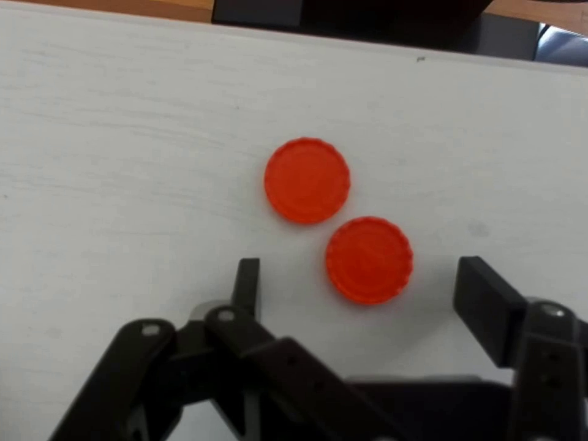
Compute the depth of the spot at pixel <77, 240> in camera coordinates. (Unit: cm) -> I'd estimate 16.0 cm.
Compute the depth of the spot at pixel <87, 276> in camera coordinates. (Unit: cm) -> I'd estimate 16.0 cm.
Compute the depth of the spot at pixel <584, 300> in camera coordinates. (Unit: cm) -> I'd estimate 17.2 cm.
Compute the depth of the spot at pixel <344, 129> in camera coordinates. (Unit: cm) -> I'd estimate 17.0 cm.
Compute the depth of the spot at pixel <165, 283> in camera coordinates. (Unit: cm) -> I'd estimate 16.1 cm.
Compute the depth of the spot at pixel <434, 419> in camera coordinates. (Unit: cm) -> I'd estimate 8.6 cm.
